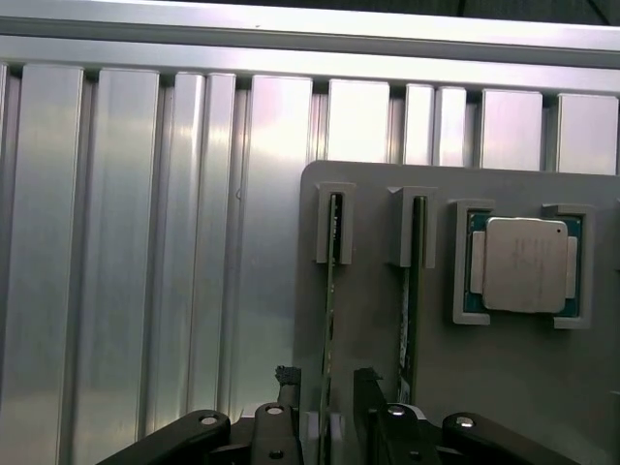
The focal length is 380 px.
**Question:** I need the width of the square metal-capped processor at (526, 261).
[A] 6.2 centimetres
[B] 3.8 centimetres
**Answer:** [B]

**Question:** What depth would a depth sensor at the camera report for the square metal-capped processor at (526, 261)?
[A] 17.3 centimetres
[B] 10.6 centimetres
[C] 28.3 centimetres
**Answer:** [A]

